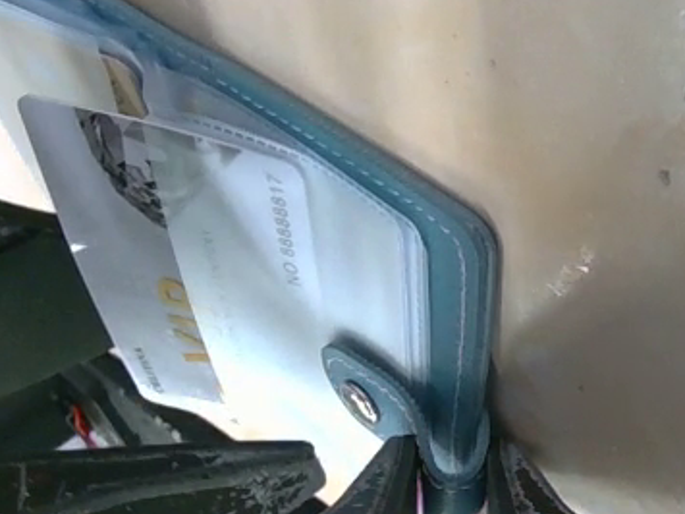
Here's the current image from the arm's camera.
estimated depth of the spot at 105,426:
517 millimeters
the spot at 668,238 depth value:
86 millimeters
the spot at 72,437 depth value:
572 millimeters
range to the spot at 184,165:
147 millimeters
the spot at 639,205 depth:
87 millimeters
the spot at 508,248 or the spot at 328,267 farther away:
the spot at 328,267
